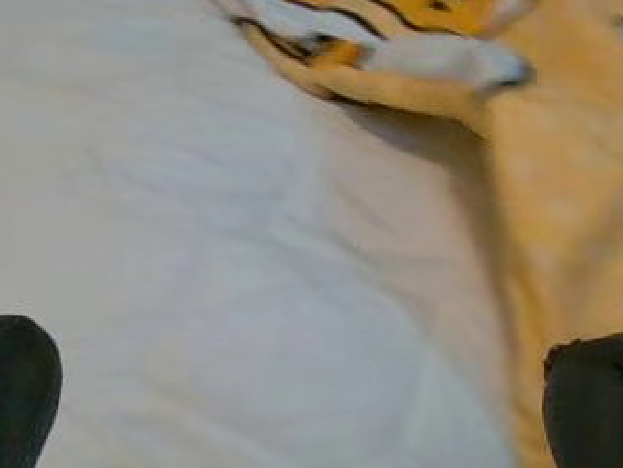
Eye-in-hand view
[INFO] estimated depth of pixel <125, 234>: 38.5 centimeters.
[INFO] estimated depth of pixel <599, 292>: 38.1 centimeters.
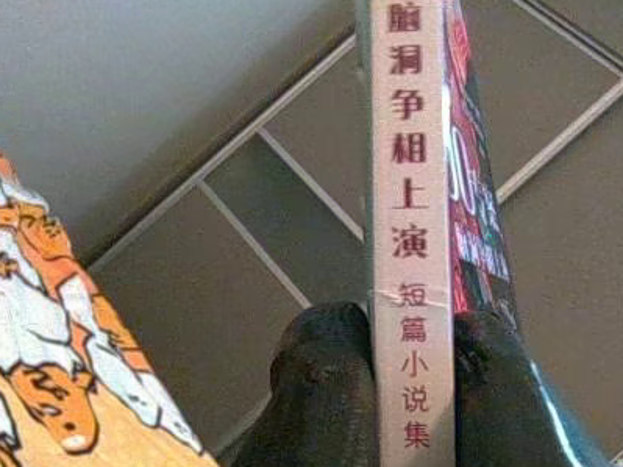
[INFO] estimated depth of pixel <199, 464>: 77.3 centimeters.
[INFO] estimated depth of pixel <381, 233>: 7.5 centimeters.
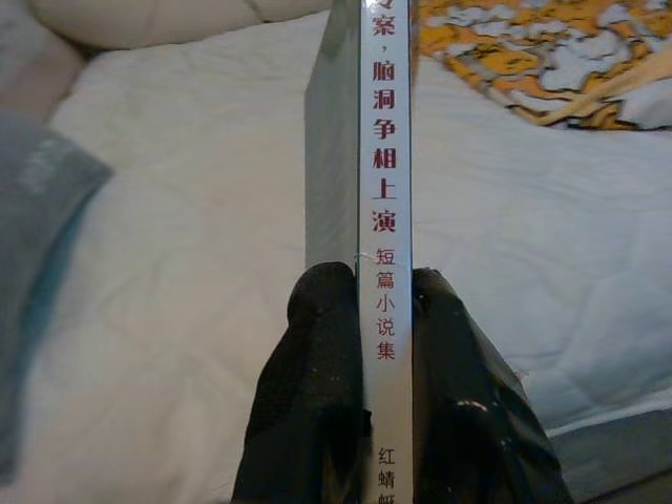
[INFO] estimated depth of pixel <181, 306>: 37.5 centimeters.
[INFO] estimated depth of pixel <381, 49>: 8.5 centimeters.
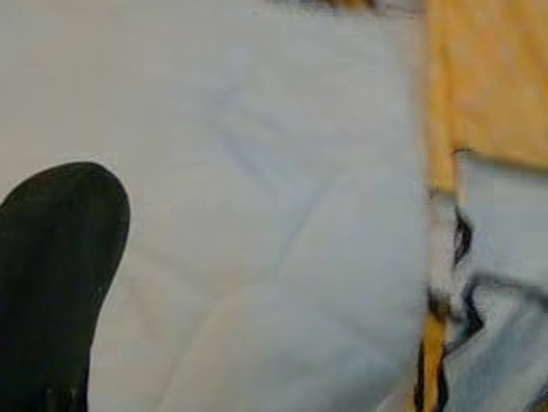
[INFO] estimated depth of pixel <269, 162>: 42.4 centimeters.
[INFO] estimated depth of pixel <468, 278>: 38.1 centimeters.
